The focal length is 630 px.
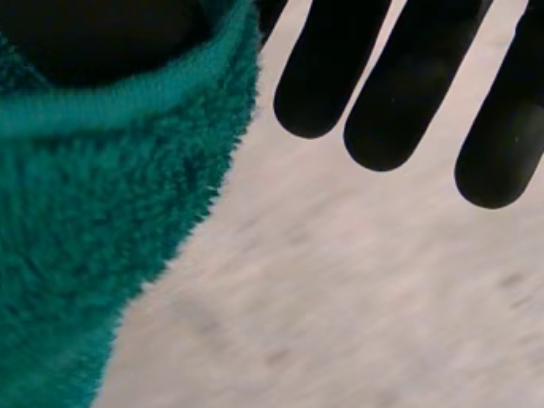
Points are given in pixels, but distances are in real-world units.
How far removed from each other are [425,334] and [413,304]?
0.099 ft

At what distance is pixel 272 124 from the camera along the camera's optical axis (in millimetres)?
620

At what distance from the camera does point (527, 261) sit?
64.7cm

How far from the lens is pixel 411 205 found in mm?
631

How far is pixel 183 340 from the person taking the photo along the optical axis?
1.710 feet

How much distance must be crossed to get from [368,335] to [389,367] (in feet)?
0.110

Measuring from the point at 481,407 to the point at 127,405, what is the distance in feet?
1.043

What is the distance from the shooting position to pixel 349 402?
1.777ft

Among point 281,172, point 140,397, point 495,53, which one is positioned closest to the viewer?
point 140,397

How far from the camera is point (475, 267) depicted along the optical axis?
2.056 ft

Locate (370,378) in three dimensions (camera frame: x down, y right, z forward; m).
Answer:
(0.154, 0.088, 0.554)

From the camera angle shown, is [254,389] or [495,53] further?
[495,53]

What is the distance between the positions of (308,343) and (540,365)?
24.2 cm

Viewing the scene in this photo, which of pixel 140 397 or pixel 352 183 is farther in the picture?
pixel 352 183

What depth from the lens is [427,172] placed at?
653 mm

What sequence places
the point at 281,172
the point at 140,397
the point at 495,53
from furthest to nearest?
the point at 495,53 > the point at 281,172 > the point at 140,397

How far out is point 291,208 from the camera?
0.593 m

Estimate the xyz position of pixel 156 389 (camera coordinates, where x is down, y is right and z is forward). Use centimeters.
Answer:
(14.6, -9.1, 50.2)

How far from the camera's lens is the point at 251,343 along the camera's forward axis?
53.6 centimetres

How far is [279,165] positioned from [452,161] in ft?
0.650

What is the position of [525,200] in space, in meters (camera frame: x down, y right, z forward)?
(-0.004, 0.280, 0.675)

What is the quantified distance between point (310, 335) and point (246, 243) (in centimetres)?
9.9
